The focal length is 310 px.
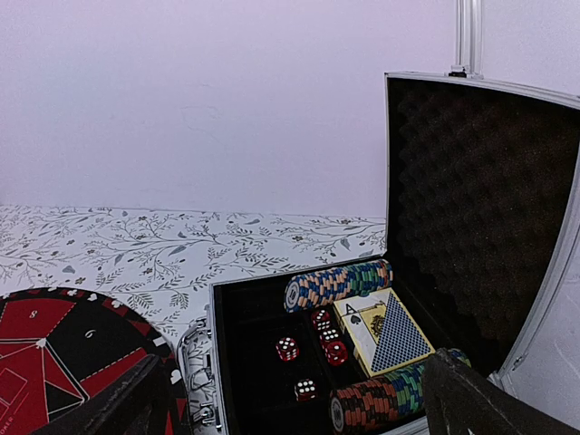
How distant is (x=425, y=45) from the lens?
38.4 cm

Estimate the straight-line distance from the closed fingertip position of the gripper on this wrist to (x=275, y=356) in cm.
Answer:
17.4

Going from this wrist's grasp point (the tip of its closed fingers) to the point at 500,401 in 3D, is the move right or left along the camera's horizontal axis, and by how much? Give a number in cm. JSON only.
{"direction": "right", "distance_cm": 5.1}

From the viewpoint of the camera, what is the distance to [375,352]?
231 millimetres

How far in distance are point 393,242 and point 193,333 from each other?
0.236 metres

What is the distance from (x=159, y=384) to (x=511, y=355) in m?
0.237

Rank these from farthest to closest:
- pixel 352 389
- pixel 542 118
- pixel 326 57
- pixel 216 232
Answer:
pixel 216 232, pixel 326 57, pixel 352 389, pixel 542 118

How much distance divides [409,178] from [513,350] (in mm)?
184

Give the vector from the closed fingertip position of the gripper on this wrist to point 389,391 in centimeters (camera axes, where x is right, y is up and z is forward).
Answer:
(6.5, -6.8, 8.7)

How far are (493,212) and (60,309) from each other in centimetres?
46.3

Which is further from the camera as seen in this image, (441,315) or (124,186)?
(124,186)

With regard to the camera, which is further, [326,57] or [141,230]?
[141,230]

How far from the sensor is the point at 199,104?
470 mm

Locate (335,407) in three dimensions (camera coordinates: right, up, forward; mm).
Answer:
(31, -133, 185)

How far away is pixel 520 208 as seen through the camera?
0.521ft

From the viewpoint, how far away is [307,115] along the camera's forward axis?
1.504 feet

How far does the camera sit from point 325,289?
0.295 m

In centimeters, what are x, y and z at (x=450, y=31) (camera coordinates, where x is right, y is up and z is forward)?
(24.1, 27.9, 36.7)

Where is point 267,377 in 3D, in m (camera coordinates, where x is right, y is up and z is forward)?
(-0.020, -0.135, 0.233)

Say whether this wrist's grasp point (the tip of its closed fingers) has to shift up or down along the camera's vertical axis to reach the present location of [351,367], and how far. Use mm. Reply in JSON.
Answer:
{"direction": "down", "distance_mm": 75}

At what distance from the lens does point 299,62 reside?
16.67 inches

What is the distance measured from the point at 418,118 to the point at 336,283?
6.84 inches

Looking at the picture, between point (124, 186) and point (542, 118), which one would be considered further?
point (124, 186)

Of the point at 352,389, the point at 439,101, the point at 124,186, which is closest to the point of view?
the point at 352,389

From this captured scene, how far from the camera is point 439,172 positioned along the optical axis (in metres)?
0.241

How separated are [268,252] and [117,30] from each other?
472mm

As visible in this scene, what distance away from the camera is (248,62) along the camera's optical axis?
43.2 centimetres
